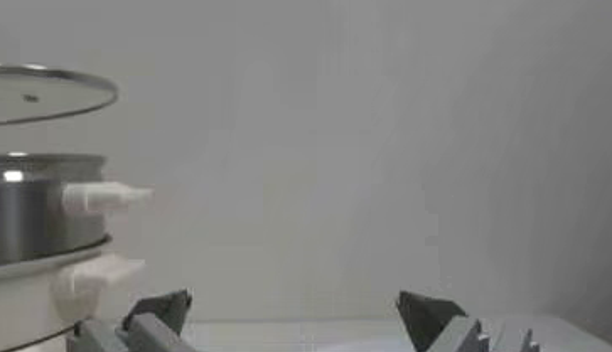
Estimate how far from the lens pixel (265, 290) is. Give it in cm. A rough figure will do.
76 cm
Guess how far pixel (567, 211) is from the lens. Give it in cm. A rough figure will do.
78 cm
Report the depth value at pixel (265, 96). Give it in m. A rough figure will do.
0.75 m
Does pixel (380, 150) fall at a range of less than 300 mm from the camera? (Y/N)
N
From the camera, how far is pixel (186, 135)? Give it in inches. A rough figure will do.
30 in
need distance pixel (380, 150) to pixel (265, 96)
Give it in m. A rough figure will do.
0.17 m
